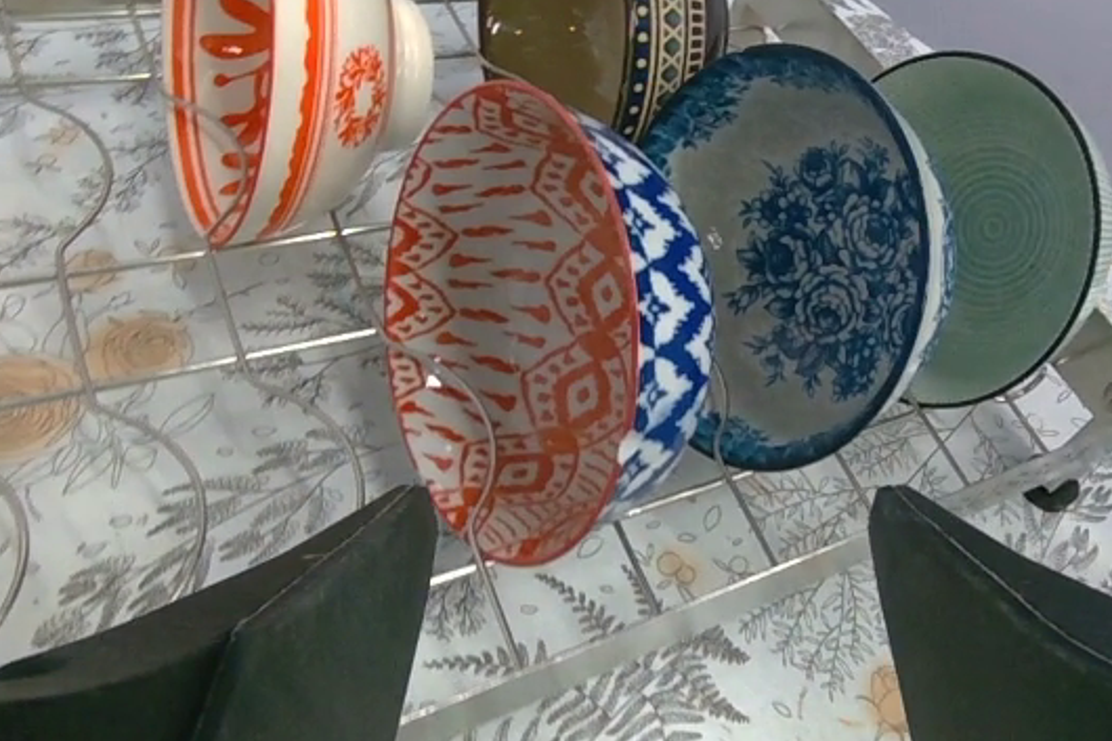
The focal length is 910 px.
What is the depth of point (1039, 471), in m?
0.332
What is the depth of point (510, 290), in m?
0.257
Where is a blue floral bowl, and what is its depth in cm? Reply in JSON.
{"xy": [779, 150], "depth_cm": 28.4}
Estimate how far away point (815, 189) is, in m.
0.287
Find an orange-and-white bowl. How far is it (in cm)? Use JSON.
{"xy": [296, 47], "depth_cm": 22.1}
